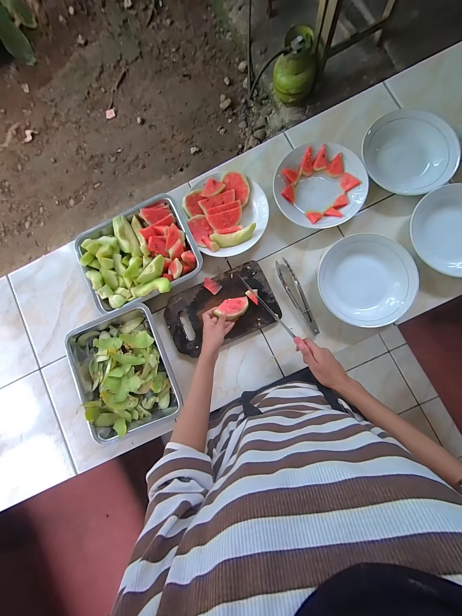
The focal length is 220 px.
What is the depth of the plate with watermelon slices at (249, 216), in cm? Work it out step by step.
Endpoints: (229, 171), (229, 257)
Real span ≈ 22.6 cm
Span in pixels = 257 − 171 = 86 px
Distance from the camera = focal length × real span ÷ span in pixels = 220 × 22.6 ÷ 86 = 57.8 cm
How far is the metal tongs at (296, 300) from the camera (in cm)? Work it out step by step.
Endpoints: (279, 260), (316, 335)
Real span ≈ 21.2 cm
Span in pixels = √((316 − 279)² + (335 − 260)²) = 84 px
Distance from the camera = focal length × real span ÷ span in pixels = 220 × 21.2 ÷ 84 = 55.5 cm
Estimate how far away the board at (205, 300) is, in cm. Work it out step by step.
Endpoints: (169, 333), (271, 287)
Real span ≈ 28.7 cm
Span in pixels = √((271 − 169)² + (333 − 287)²) = 112 px
Distance from the camera = focal length × real span ÷ span in pixels = 220 × 28.7 ÷ 112 = 56.4 cm
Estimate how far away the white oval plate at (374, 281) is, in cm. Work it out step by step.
Endpoints: (316, 279), (419, 279)
Real span ≈ 24.9 cm
Span in pixels = 419 − 316 = 103 px
Distance from the camera = focal length × real span ÷ span in pixels = 220 × 24.9 ÷ 103 = 53.2 cm
